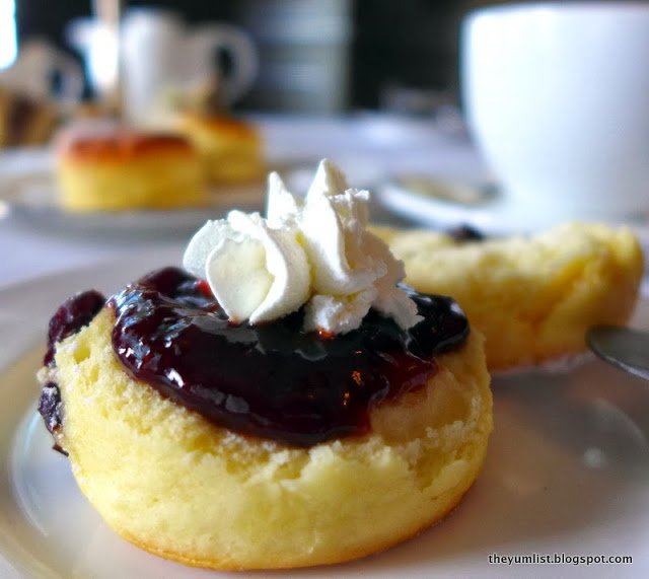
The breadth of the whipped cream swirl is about 3 cm.
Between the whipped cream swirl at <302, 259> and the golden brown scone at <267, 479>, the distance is 3 cm.
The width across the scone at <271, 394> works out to 5 cm.
